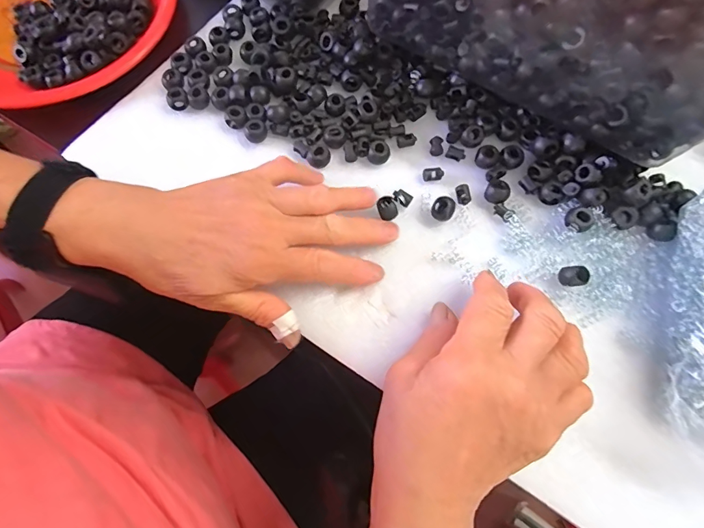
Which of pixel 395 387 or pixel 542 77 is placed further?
pixel 542 77

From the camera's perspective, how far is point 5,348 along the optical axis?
37.2cm

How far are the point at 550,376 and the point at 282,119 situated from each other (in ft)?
0.820

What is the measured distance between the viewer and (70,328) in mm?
385

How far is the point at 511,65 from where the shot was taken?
1.014ft

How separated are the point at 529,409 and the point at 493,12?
249 mm

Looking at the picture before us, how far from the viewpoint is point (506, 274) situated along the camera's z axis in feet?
0.988

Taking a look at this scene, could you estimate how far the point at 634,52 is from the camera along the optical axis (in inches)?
10.52

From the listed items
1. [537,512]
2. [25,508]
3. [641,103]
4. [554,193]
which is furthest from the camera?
[537,512]

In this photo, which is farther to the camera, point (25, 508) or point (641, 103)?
point (641, 103)

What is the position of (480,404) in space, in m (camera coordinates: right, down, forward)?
(0.061, 0.068, 0.209)

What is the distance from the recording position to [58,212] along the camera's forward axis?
213 mm

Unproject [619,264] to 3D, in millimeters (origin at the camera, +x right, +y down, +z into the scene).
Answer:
(184, 0, 311)

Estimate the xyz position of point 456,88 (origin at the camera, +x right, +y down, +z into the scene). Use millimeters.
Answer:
(81, -140, 341)

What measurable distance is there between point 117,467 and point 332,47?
0.353 m

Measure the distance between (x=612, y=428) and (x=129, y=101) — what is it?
42.0 centimetres

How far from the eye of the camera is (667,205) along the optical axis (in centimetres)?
32.4

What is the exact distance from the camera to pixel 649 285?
310 mm

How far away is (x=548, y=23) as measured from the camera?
0.277 meters

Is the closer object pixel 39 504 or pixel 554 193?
pixel 39 504

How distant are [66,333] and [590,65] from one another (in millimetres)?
489

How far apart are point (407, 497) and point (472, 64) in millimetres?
298

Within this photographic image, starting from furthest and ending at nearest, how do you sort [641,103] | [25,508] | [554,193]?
[554,193] → [641,103] → [25,508]
